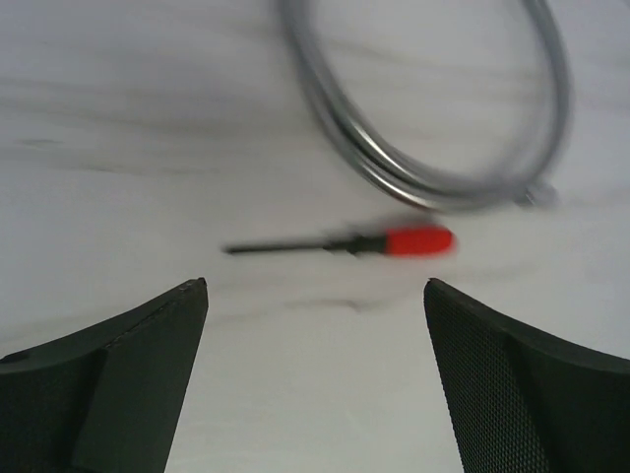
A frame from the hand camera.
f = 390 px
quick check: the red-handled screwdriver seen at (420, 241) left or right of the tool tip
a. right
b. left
a
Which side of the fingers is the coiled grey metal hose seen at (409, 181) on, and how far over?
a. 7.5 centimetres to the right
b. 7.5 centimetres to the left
a
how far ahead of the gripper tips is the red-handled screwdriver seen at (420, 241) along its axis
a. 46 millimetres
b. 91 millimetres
b
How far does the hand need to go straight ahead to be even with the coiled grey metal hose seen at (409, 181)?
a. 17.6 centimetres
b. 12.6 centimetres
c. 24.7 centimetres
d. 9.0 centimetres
b
